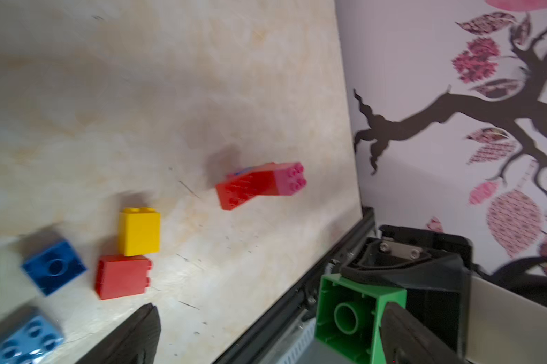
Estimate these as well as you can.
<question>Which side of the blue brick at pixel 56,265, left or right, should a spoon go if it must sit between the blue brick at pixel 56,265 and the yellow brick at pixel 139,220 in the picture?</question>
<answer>right</answer>
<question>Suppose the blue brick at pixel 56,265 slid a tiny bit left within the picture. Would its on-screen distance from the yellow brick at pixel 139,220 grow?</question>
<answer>yes</answer>
